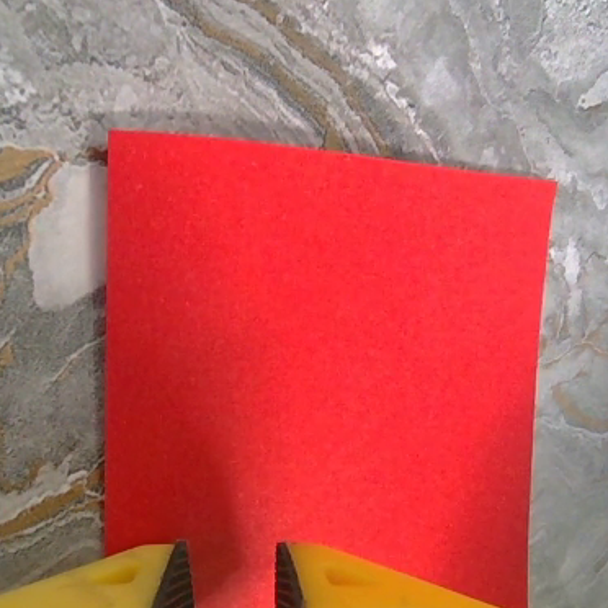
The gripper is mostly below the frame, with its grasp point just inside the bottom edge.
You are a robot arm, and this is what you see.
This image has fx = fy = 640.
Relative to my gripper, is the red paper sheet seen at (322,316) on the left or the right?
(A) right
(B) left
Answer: (A) right
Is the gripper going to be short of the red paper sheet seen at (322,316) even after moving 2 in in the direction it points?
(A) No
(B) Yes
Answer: (A) No
